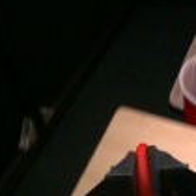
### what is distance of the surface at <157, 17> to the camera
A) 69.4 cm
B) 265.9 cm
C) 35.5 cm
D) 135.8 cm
A)

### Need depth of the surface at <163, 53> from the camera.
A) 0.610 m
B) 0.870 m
A)

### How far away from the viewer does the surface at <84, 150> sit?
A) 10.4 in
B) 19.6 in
B)

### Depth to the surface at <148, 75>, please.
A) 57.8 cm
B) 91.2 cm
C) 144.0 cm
A)

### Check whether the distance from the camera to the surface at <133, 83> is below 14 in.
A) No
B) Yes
A)

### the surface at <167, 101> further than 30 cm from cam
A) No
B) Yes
B)

